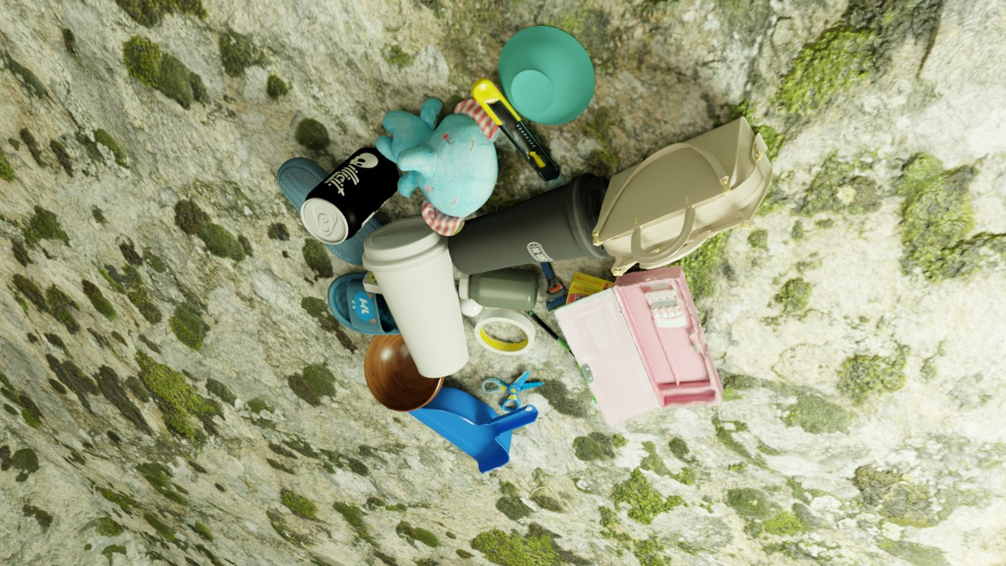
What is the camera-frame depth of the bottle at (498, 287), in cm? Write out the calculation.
Edges: (467, 285), (538, 291)
Real size across the view ≈ 10.3 cm
Apparent size = √((538 − 467)² + (291 − 285)²) = 71 px
Focal length ≈ 720 px
Distance from the camera = focal length × real size ÷ apparent size = 720 × 10.3 ÷ 71 = 104.5 cm
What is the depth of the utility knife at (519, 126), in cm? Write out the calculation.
Edges: (475, 81), (563, 183)
Real size across the view ≈ 16.7 cm
Apparent size = √((563 − 475)² + (183 − 81)²) = 135 px
Distance from the camera = focal length × real size ÷ apparent size = 720 × 16.7 ÷ 135 = 89.1 cm
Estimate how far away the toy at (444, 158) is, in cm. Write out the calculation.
Edges: (437, 99), (437, 233)
Real size across the view ≈ 17.2 cm
Apparent size = 233 − 99 = 134 px
Distance from the camera = focal length × real size ÷ apparent size = 720 × 17.2 ÷ 134 = 92.4 cm
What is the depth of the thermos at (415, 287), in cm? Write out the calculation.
Edges: (389, 223), (464, 365)
Real size across the view ≈ 23.6 cm
Apparent size = √((464 − 389)² + (365 − 223)²) = 161 px
Distance from the camera = focal length × real size ÷ apparent size = 720 × 23.6 ÷ 161 = 105.5 cm
